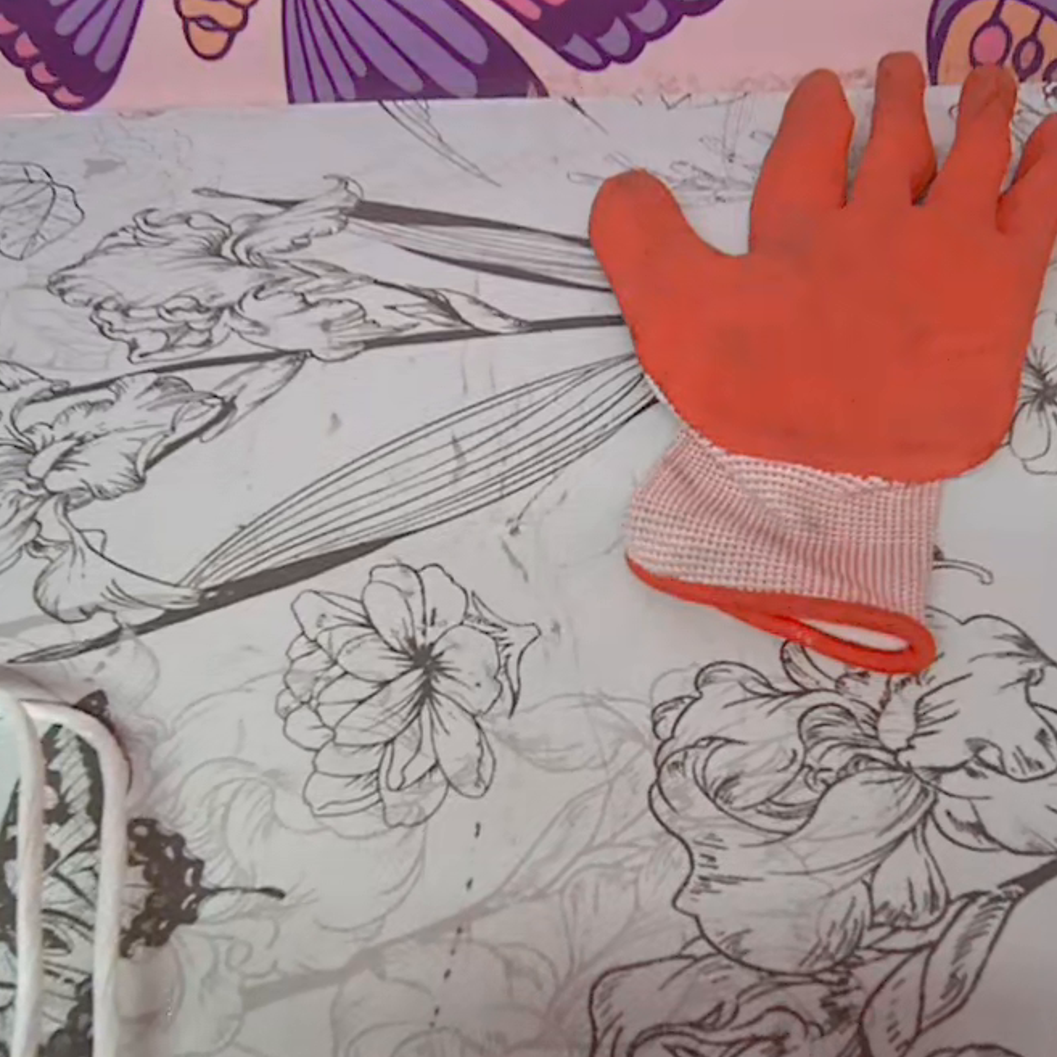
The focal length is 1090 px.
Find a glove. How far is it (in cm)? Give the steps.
Pixel: (829, 349)
Edges: (613, 285), (1016, 390)
Size in the image = sqrt((1016 - 613)^2 + (390 - 285)^2) = 416 px
Physical size: about 10.6 cm
Distance from the camera = focal length * physical size / size in the image = 1090 * 10.6 / 416 = 27.8 cm
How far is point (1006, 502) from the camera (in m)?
0.256
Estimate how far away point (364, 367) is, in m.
0.297
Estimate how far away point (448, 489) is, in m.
0.266
